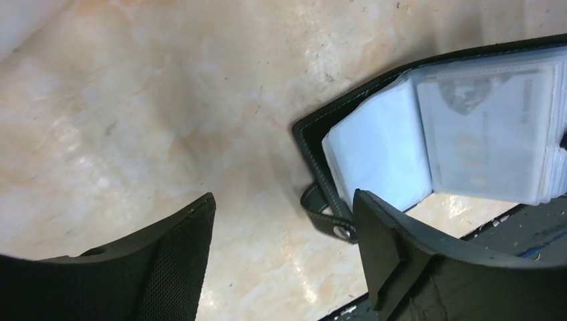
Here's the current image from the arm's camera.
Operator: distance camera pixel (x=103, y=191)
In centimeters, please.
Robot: 14.7 cm
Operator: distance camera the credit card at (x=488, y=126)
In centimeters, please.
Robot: 15.7 cm
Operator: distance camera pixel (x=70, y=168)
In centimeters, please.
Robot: 13.9 cm
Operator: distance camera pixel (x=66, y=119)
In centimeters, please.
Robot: 13.1 cm
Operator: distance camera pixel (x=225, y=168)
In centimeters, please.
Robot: 16.2 cm
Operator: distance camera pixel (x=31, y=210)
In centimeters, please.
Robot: 14.0 cm
